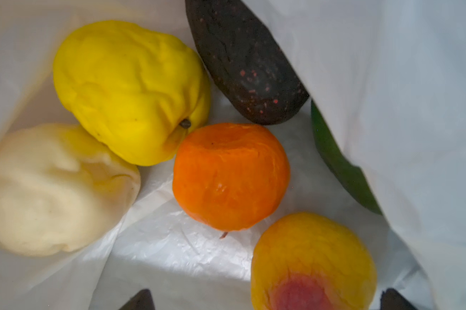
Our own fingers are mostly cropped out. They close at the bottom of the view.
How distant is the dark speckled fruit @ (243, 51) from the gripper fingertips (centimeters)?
10.4 centimeters.

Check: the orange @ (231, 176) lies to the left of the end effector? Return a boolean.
True

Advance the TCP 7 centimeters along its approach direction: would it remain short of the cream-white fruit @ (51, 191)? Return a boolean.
False

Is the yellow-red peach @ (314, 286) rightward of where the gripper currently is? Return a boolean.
True

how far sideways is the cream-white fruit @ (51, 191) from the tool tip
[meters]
Left 0.107 meters.

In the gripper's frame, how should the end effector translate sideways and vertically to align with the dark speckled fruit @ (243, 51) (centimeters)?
Left 1.2 centimeters; up 8.3 centimeters.

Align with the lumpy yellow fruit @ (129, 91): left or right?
Left.

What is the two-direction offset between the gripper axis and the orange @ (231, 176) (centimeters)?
Left 1.8 centimeters; up 3.4 centimeters.

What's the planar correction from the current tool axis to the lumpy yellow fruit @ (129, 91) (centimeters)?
Left 6.5 centimeters; up 6.8 centimeters.

